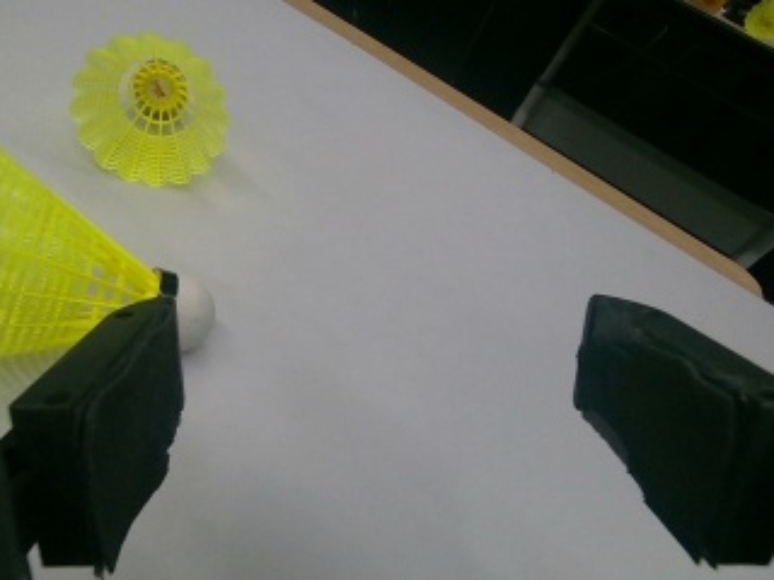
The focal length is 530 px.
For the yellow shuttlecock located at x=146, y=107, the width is 63 mm.
